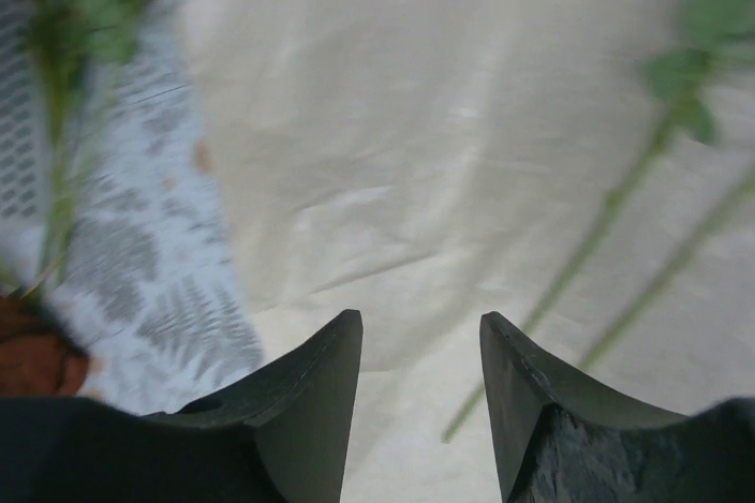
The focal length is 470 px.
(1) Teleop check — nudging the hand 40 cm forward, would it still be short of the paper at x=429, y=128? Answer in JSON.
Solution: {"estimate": false}
